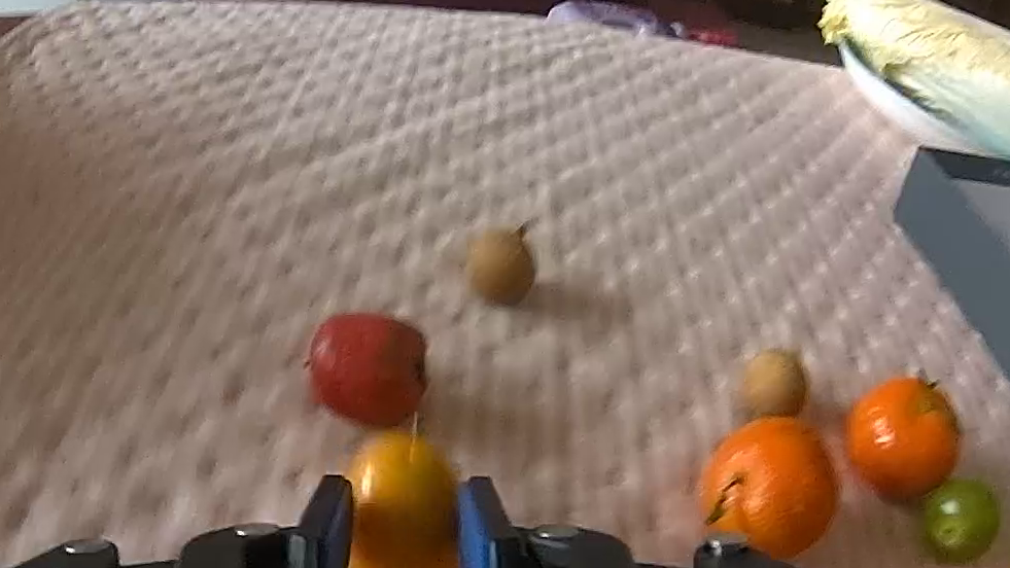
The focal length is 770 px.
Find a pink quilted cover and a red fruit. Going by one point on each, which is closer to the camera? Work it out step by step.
Pink quilted cover: pixel (45, 323), depth ≈ 25.0 cm
Red fruit: pixel (366, 360), depth ≈ 21.3 cm
Depths: 21.3 < 25.0
Closer to the camera: red fruit
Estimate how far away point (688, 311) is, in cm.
27.4
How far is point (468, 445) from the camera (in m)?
0.224
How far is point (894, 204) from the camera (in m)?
0.349
